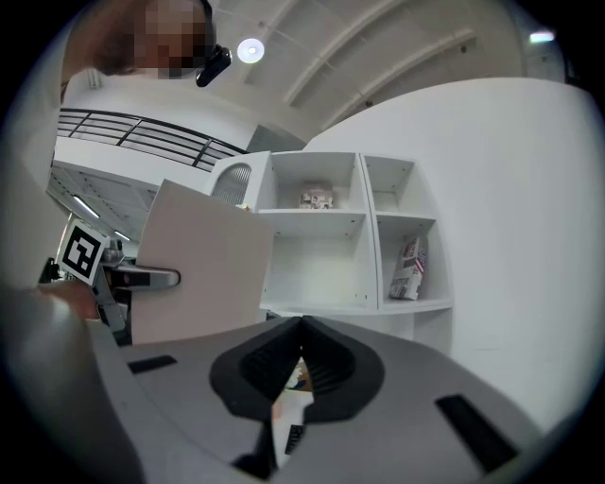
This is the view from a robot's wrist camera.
[request] depth check: the surface at column 237, row 115 vs the box at column 203, row 260, which is farther
[reply] It's the surface at column 237, row 115.
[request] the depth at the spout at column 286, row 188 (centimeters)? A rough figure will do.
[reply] I can't spot any spout.
[request] The surface at column 421, row 140 is how far from the camera (centimeters)? A rough figure will do.
[reply] Maybe 60 cm.
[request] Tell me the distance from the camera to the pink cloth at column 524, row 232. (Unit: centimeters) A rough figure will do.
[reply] I can't see the pink cloth here.
[request] Which object lies further away from the lens, the surface at column 389, row 288 or the surface at column 232, row 287?
[reply] That would be the surface at column 389, row 288.
